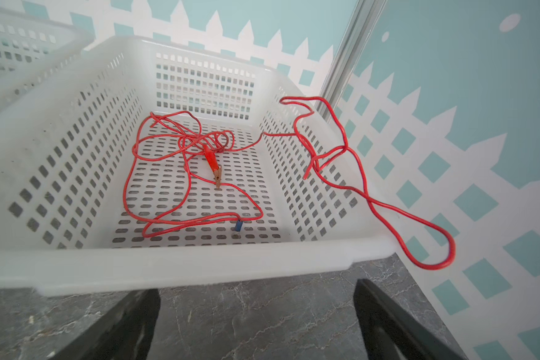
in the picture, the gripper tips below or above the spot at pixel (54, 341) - Above
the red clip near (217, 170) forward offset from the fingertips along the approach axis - 185 millimetres
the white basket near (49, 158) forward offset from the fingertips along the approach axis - 71 millimetres
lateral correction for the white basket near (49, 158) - Left
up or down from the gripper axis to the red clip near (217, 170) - Down
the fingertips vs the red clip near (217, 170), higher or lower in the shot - Lower
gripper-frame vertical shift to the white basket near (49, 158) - Up: 34 millimetres
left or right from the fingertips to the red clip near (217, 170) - Left
